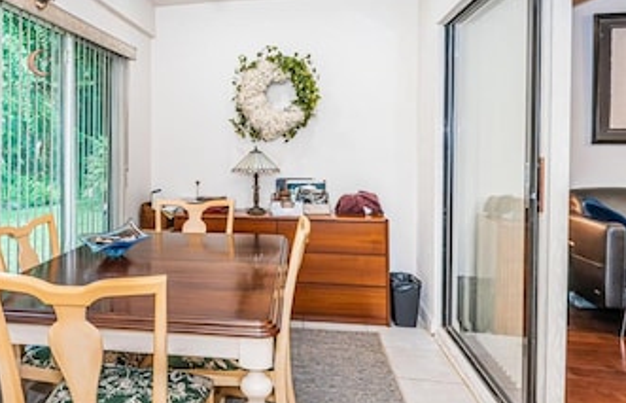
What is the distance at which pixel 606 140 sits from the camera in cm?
455

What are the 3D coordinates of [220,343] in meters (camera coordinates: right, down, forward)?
(-0.28, 0.40, 1.54)

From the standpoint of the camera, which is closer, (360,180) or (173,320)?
(173,320)

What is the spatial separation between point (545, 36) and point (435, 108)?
1440 millimetres

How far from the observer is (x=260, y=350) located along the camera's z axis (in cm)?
153

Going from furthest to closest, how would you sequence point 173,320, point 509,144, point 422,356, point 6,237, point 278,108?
point 278,108 → point 422,356 → point 509,144 → point 6,237 → point 173,320

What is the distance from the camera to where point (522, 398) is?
2.53 m

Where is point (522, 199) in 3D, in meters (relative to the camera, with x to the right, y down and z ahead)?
(0.87, -0.02, 2.53)

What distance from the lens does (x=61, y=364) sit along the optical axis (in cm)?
126

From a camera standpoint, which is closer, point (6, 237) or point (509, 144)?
point (6, 237)

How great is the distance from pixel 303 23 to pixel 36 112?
7.94 feet

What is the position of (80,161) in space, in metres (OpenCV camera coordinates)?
(-1.46, -0.25, 3.09)

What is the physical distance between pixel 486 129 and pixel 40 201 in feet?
7.92

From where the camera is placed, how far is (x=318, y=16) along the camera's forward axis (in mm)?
4256

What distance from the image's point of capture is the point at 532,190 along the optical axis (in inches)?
94.5

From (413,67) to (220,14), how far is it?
1.61 metres

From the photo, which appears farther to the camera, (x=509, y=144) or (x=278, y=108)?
(x=278, y=108)

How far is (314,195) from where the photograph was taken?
425 cm

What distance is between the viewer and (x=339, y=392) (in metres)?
2.90

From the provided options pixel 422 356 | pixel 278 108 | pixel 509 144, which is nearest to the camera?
pixel 509 144

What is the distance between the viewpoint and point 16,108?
7.53ft

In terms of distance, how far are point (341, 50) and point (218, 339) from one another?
3.23 m

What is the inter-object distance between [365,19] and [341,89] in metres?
0.58
